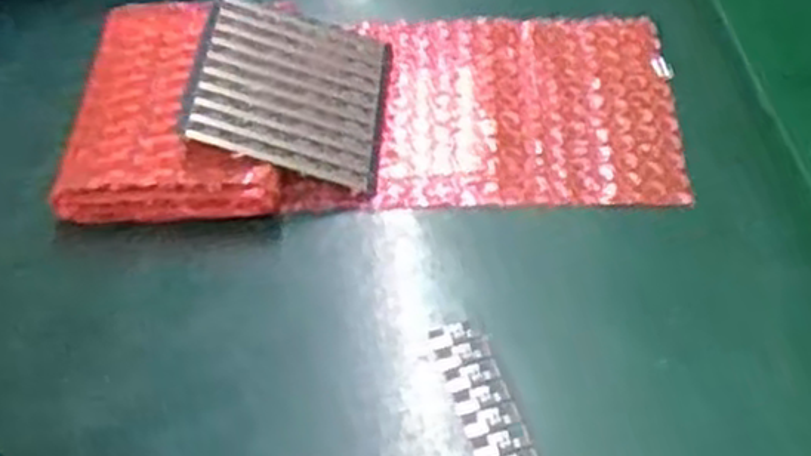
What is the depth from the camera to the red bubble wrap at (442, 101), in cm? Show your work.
Edge pixels: (74, 117), (673, 93)
Real size across the line of sight ≈ 27.6 cm
Size in pixels = √((673 - 74)² + (117 - 93)²) = 599 px
Focal length ≈ 1070 px
Distance from the camera = focal length · real size / size in pixels = 1070 · 27.6 / 599 = 49.3 cm
